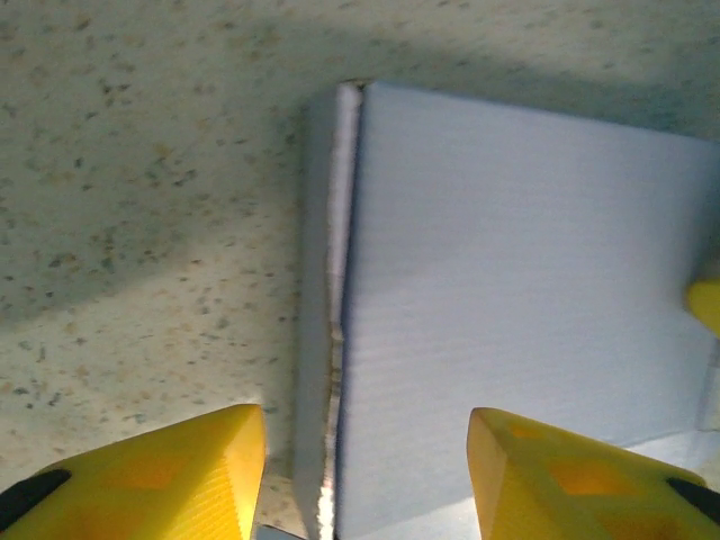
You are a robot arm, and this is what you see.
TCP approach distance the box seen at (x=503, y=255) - 0.062 m
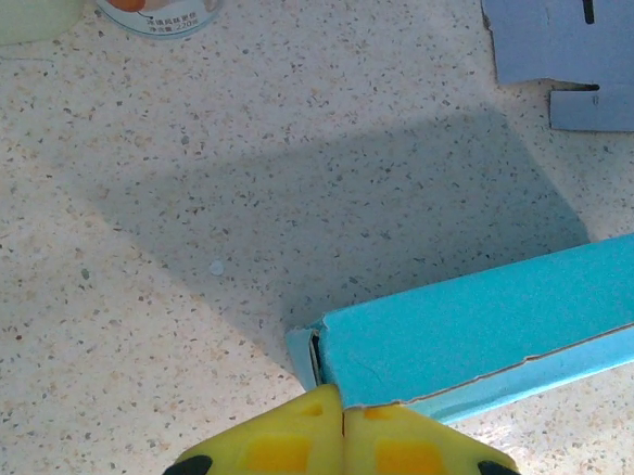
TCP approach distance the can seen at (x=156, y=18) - 0.180 m
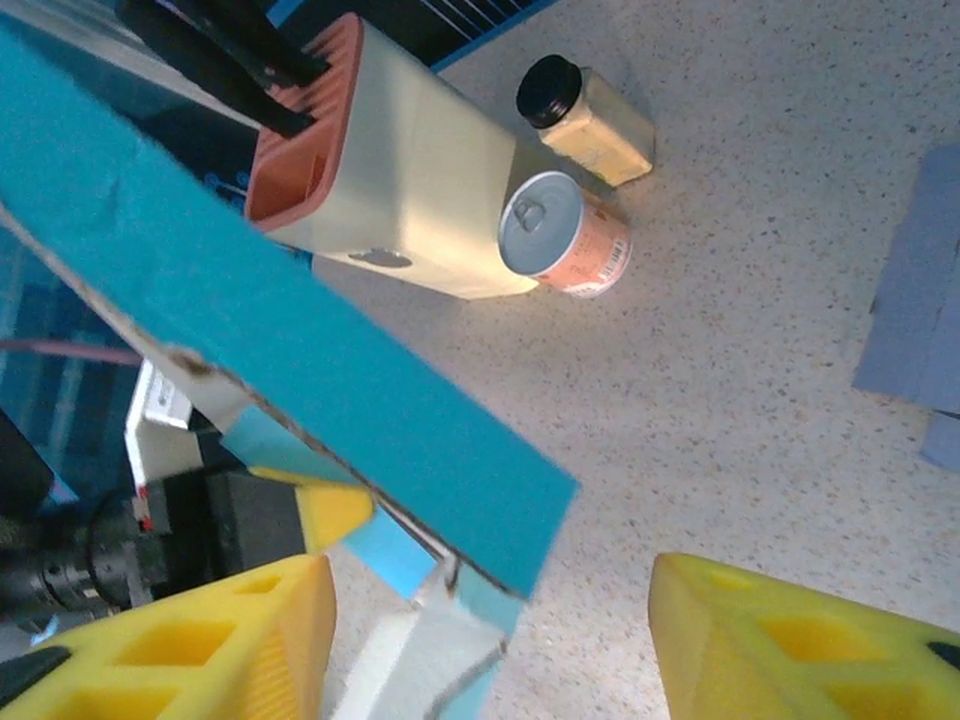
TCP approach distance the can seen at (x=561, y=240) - 0.318 m
